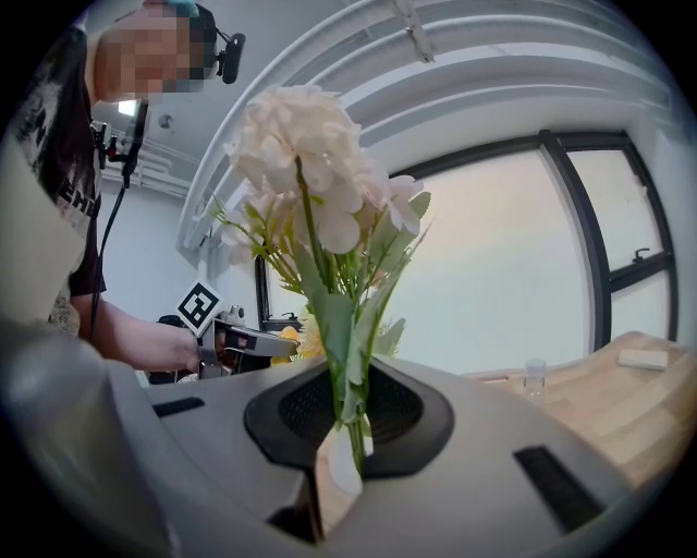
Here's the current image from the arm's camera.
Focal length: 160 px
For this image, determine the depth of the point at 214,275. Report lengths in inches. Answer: approx. 65.7 inches
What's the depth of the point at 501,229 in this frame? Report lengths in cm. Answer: approx. 59.9 centimeters
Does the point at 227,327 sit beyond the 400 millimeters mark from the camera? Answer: no
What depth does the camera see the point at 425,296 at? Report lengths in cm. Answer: approx. 80.1 centimeters
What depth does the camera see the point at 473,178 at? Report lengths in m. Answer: approx. 0.661 meters
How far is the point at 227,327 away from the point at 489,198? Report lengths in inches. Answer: approx. 41.8 inches
